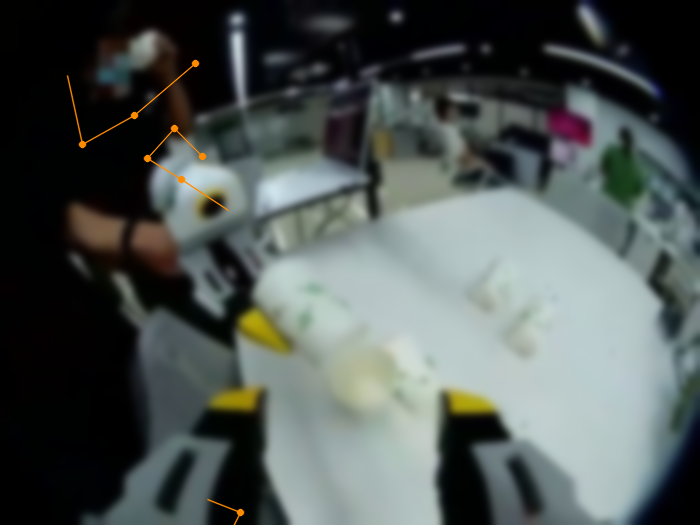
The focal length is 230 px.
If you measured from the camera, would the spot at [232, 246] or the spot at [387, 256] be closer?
The spot at [232, 246]

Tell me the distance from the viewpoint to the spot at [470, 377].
About 0.282 m

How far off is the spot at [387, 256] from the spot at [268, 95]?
About 6.304 m

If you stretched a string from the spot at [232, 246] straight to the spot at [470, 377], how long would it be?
About 0.346 m

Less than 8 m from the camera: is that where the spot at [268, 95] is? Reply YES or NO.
YES

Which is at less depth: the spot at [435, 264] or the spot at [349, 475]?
The spot at [349, 475]

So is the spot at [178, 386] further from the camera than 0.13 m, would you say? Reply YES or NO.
YES

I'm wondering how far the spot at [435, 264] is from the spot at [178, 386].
About 0.529 m

